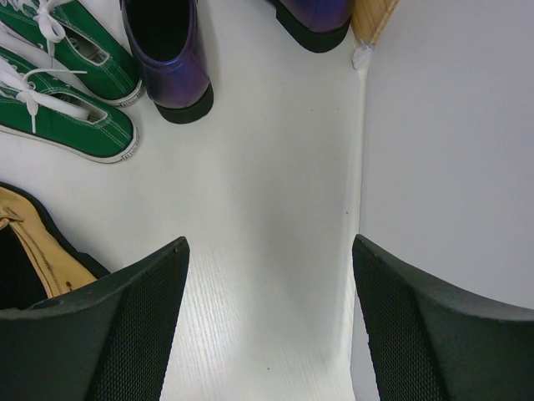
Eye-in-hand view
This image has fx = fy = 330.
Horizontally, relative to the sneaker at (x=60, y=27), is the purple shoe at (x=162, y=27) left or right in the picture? right
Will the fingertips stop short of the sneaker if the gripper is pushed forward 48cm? no
